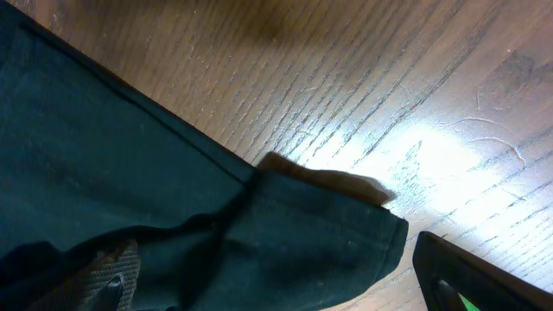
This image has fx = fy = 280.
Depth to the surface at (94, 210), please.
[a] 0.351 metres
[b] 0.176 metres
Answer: [b] 0.176 metres
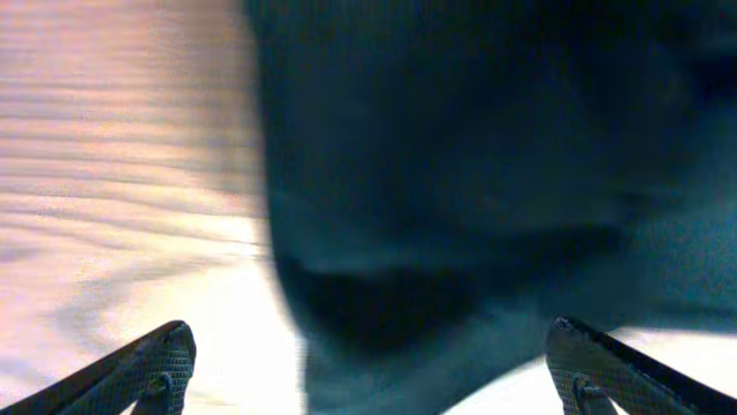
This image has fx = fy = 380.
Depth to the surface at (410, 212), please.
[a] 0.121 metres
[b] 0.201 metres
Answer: [a] 0.121 metres
